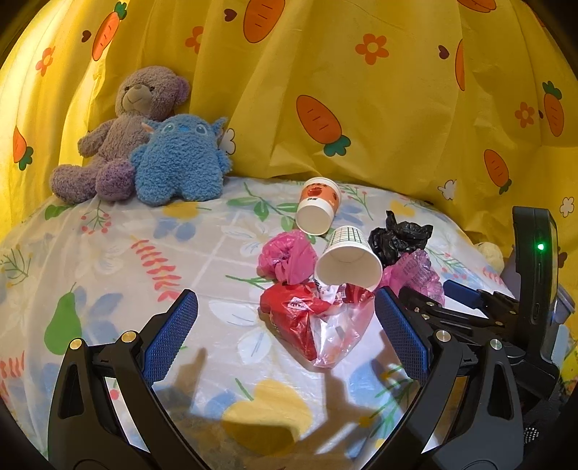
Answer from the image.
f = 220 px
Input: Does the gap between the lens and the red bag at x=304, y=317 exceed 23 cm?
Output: nope
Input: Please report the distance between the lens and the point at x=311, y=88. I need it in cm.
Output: 40.8 cm
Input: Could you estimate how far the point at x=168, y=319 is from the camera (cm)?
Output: 8.0 cm
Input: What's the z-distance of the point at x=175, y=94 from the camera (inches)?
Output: 15.9 in
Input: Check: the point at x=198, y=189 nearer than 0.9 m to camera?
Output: yep
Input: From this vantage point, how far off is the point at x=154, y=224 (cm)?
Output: 29.2 cm
